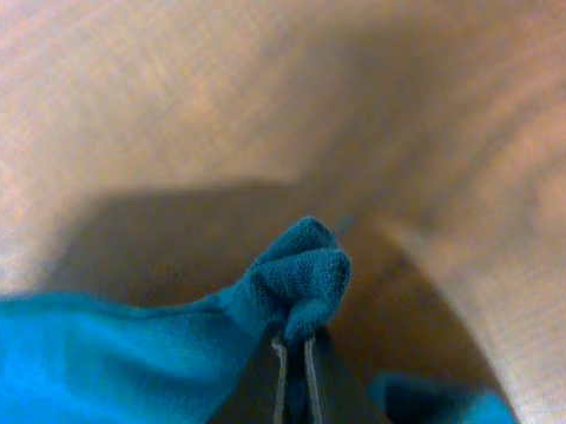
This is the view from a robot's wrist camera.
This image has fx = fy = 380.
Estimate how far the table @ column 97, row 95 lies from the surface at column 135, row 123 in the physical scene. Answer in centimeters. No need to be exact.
About 3 centimeters apart.

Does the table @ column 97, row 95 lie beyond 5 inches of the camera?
yes

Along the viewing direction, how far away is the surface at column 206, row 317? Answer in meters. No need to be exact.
Its depth is about 0.17 meters.

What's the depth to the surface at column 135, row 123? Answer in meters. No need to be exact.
Estimated at 0.20 meters.

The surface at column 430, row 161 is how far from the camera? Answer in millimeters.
Close to 153 millimeters.

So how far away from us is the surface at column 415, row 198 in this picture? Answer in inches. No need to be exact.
Roughly 6 inches.

